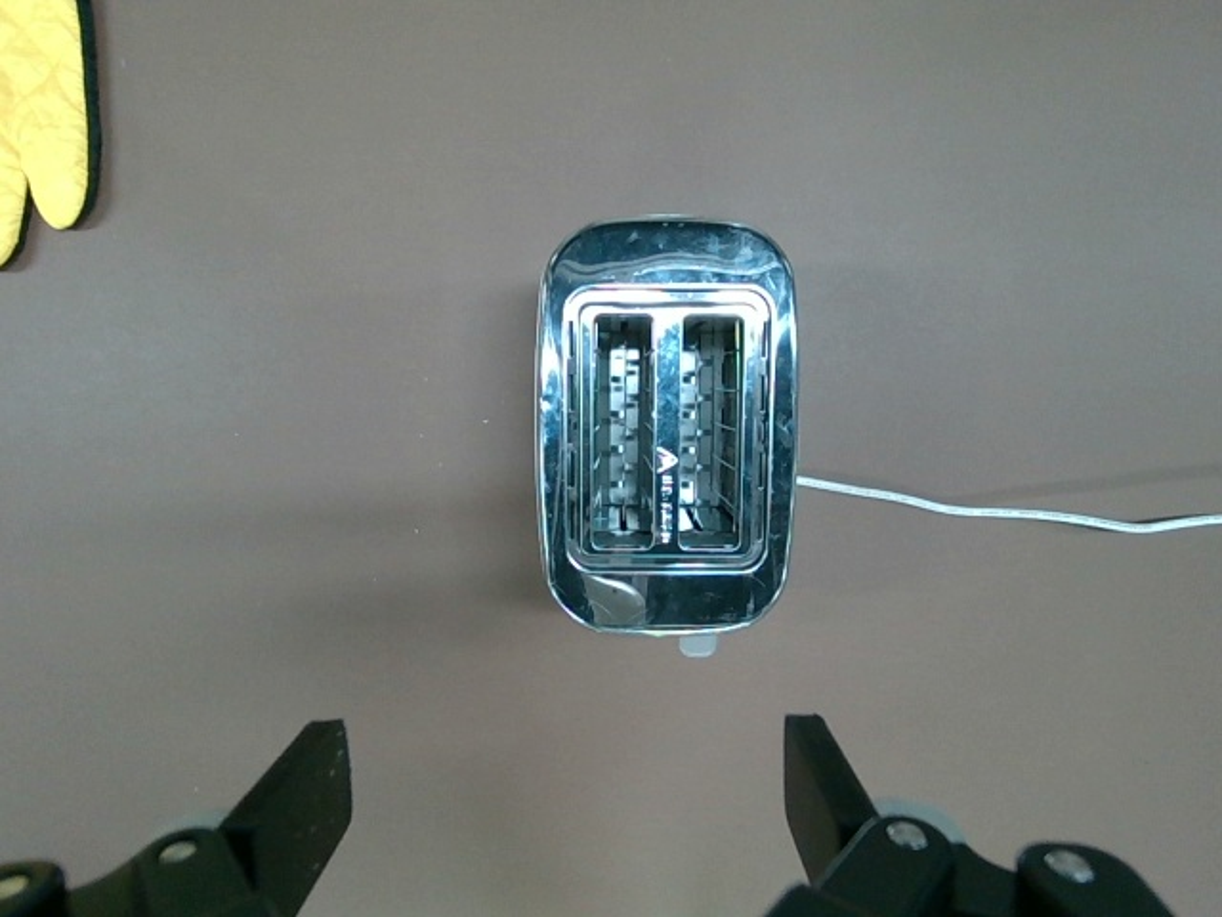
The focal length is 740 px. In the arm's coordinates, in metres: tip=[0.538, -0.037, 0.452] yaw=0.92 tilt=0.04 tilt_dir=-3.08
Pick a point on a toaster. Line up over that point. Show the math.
Toaster: pixel (669, 459)
Going straight down, the gripper lands at: (605, 513)
Gap right in the picture ≈ 0.040 m
Gap up in the picture ≈ 0.035 m
Picture right, in the arm's axes = (cos(yaw), sin(yaw)) = (cos(0.92), sin(0.92)) = (0.606, 0.796)
Picture up, in the arm's axes = (-sin(yaw), cos(yaw)) = (-0.796, 0.606)
Move = gap right × picture right + gap up × picture up = 0.040 × (0.606, 0.796) + 0.035 × (-0.796, 0.606) = (-0.004, 0.053) m
New position = tip + move = (0.538, -0.037) + (-0.004, 0.053) = (0.534, 0.016) m
Distance to move = √((-0.004)² + 0.053²) = 0.053 m
Lined up before moving (within 0.02 m)? 0.053 ≥ 0.02, so no
